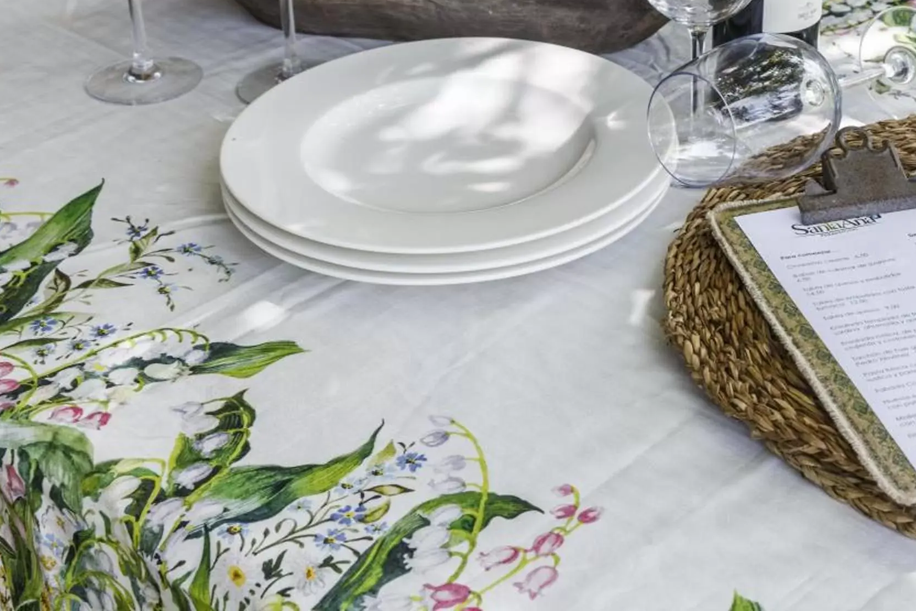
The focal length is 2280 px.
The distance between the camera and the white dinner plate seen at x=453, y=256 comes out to 1.3 m.
